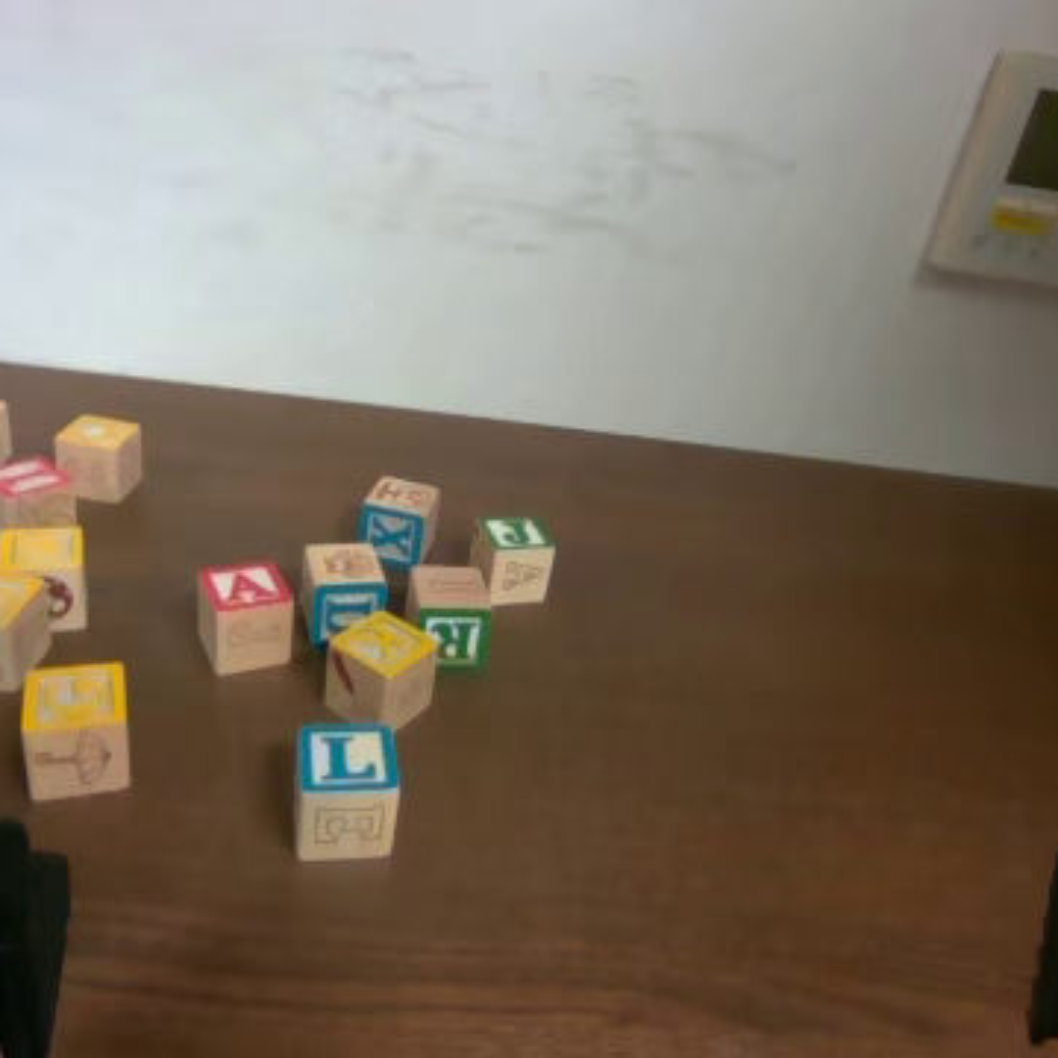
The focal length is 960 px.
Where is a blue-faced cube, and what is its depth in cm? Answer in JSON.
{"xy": [401, 504], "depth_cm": 45.1}
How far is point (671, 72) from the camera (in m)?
0.555
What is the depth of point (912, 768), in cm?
39.0
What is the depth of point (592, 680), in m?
0.407
